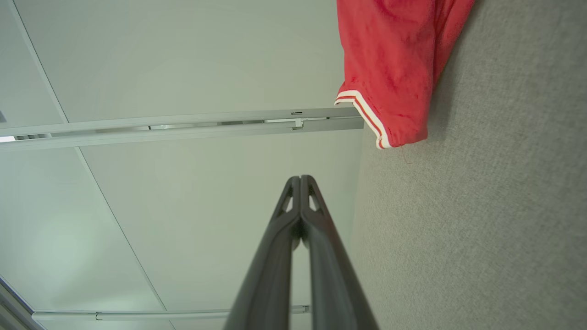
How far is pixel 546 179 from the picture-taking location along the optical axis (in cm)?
9.9
